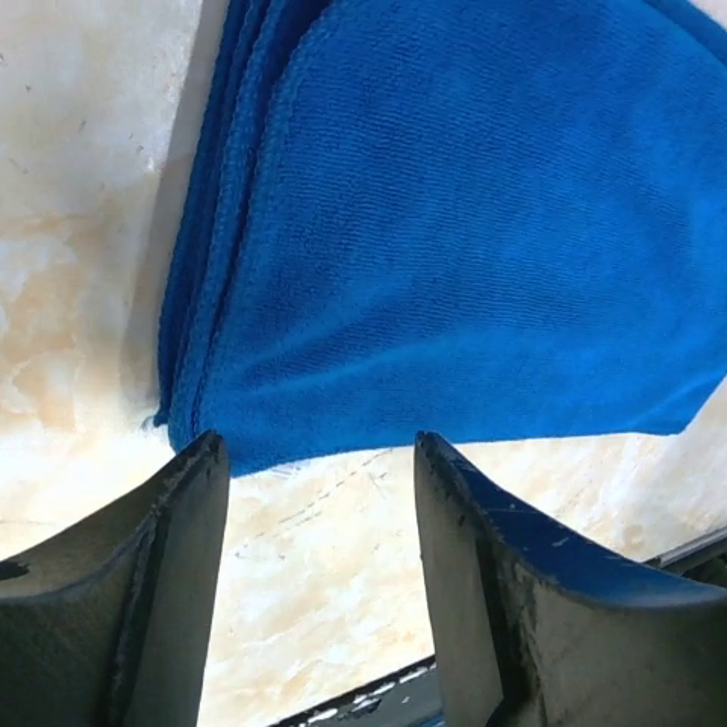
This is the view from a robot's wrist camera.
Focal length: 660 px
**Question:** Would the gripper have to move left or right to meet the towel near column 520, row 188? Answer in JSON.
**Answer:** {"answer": "right"}

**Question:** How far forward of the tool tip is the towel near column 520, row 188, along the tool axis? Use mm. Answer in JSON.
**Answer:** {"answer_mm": 84}

